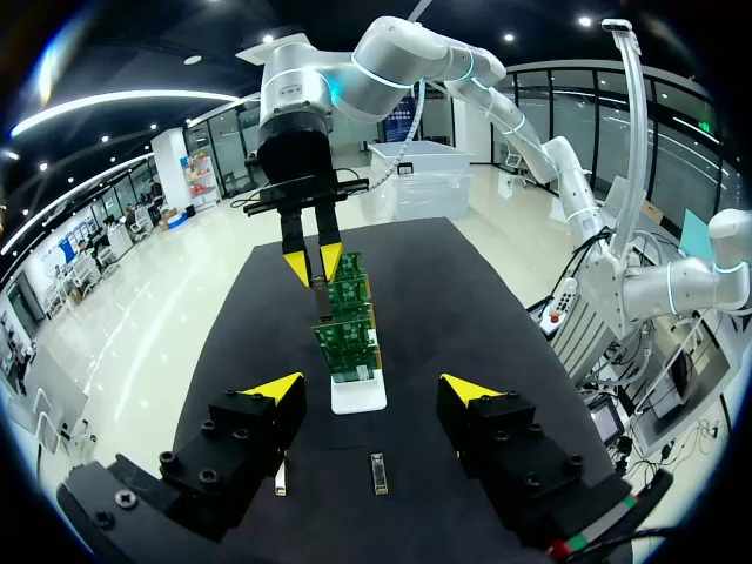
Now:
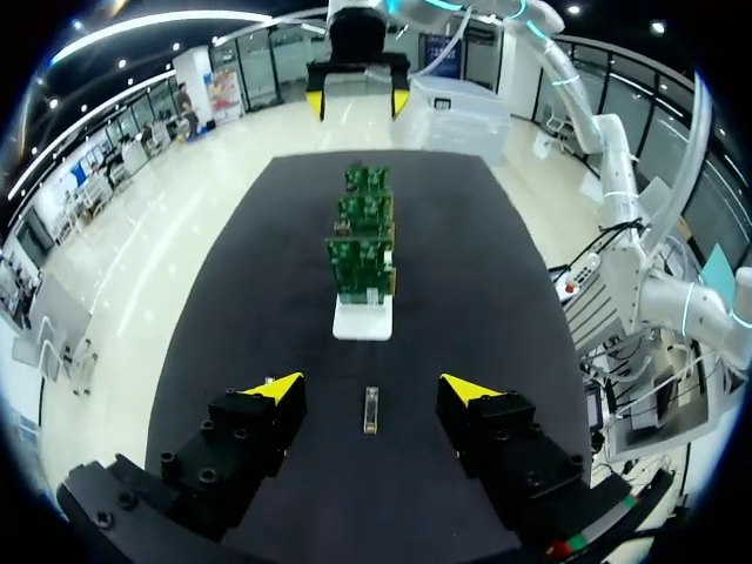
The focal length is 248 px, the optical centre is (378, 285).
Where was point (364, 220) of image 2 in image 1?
[345, 304]
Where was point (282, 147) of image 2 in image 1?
[260, 233]
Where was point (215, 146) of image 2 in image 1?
[196, 233]
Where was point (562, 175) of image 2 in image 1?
[528, 209]
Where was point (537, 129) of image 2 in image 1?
[498, 171]
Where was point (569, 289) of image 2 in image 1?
[554, 319]
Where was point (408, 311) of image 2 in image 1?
[398, 379]
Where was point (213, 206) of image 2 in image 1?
[199, 295]
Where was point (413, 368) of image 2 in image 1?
[412, 429]
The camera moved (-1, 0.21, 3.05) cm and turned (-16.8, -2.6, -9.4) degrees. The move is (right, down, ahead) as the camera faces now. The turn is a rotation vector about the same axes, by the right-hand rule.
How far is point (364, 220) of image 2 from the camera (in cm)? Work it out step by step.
In image 1: (345, 304)
Lens distortion: small
Corrected for the turn = (345, 304) rotated by (16.8, 2.6, 9.4) degrees = (359, 226)
Disparity in y = 226 - 220 = 6 px, too small to triangulate
Estimated depth ~ 30.1 cm
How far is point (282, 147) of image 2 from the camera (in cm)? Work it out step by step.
In image 1: (260, 233)
Lens distortion: too large to triangulate
Estimated depth ~ 261.0 cm
